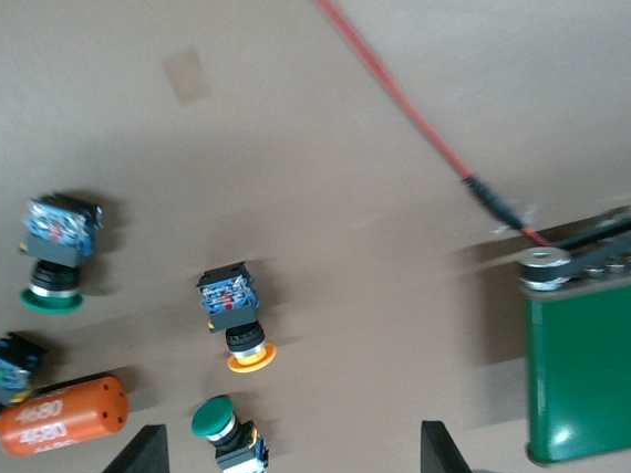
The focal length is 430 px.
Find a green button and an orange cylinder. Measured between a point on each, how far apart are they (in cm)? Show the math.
Green button: pixel (214, 414), depth ≈ 35.8 cm
Orange cylinder: pixel (91, 409), depth ≈ 32.7 cm
Offset across the image ≈ 8.8 cm
Depth offset = 35.8 − 32.7 = 3.1 cm
Distance = √(offset across the image² + depth offset²) = √(8.8² + 3.1²) = 9.3 cm
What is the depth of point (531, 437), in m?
0.334
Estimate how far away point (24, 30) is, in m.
0.257
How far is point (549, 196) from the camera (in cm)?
31.9
